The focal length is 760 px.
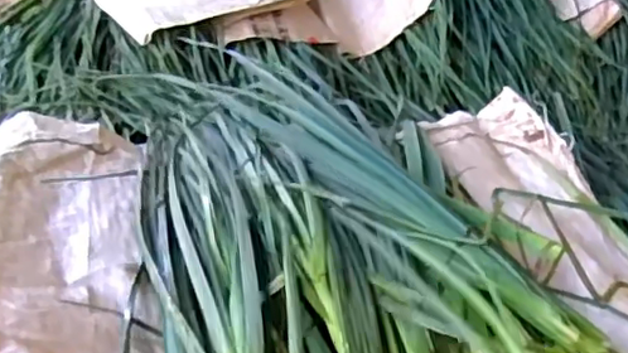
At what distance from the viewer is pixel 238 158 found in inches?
34.65

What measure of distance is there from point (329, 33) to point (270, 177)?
0.604 metres

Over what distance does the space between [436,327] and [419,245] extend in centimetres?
9.2

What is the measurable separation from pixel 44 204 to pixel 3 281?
0.149 metres

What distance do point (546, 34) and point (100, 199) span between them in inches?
35.10

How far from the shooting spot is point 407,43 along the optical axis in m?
1.333

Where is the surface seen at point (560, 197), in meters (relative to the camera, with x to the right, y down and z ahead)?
(0.305, 0.026, 0.919)

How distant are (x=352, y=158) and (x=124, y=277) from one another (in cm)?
25.9

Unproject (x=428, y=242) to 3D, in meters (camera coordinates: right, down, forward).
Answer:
(0.104, 0.060, 0.690)

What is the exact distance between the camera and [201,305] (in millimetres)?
649

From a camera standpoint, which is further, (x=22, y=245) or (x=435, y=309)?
(x=22, y=245)

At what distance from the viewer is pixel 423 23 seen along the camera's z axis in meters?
1.322

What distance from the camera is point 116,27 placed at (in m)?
1.253

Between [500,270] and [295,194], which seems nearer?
[500,270]

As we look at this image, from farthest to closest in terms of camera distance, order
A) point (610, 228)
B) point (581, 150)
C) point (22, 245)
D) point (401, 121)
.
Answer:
point (581, 150) → point (401, 121) → point (610, 228) → point (22, 245)

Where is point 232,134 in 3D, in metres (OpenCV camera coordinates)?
(-0.101, -0.054, 0.967)

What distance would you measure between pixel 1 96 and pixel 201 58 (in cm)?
36.2

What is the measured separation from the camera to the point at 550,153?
970mm

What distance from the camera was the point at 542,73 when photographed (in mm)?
1325

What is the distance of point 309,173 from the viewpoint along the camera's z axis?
820 mm

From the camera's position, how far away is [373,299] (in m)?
0.652

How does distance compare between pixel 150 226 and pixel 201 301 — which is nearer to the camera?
pixel 201 301

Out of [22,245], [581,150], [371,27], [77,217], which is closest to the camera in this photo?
[22,245]
